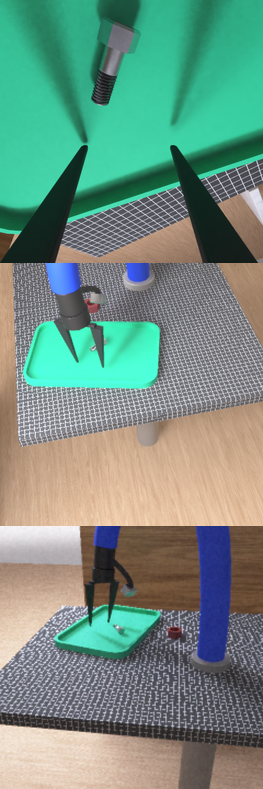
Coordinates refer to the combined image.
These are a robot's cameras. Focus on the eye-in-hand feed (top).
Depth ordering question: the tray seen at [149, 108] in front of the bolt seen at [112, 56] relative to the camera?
No.
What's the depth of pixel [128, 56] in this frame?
Close to 10.9 centimetres.
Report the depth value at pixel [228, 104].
The depth is 14.1 centimetres.
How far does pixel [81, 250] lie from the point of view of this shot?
The depth is 26.2 centimetres.
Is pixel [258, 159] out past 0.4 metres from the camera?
No.
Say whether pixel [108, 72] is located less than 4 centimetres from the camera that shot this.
No.
